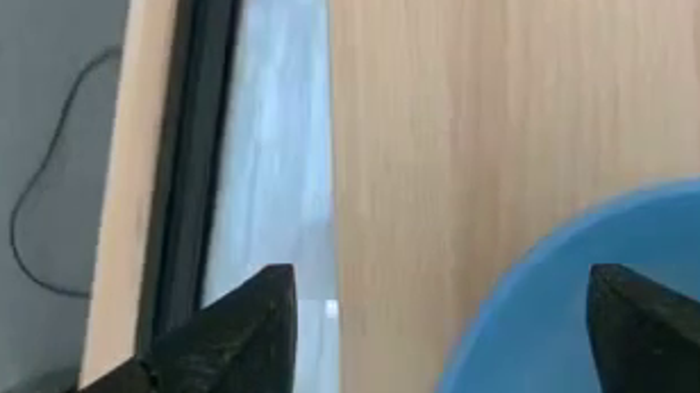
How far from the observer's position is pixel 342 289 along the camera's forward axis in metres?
0.261

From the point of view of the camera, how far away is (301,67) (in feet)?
0.983

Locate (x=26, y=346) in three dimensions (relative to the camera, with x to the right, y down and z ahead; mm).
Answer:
(-515, 238, 1194)

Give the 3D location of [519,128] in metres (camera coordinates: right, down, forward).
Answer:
(0.059, -0.024, 0.256)

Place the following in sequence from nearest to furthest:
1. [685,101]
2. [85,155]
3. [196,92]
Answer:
[685,101]
[196,92]
[85,155]

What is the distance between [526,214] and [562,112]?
0.125 ft

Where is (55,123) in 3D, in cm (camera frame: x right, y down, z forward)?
(-47.2, -11.8, 119.3)

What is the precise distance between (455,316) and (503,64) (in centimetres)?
9.0

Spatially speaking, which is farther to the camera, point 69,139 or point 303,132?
point 69,139

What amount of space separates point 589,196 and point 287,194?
118mm

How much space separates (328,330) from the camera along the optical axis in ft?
0.930

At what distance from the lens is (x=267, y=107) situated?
30.3 centimetres

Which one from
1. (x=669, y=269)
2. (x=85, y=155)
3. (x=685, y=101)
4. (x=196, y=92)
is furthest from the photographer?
(x=85, y=155)

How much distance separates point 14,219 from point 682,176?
1152 millimetres

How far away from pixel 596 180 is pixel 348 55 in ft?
0.318

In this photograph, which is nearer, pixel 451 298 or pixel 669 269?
pixel 669 269

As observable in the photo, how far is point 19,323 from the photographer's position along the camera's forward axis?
1.195 m

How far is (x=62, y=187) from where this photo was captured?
1191 millimetres

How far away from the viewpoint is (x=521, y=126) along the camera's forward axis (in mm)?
256

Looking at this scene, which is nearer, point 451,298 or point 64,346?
point 451,298

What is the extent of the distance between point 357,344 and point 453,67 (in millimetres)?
103

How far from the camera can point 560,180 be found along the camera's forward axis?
25.4cm

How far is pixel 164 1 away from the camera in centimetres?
29.8
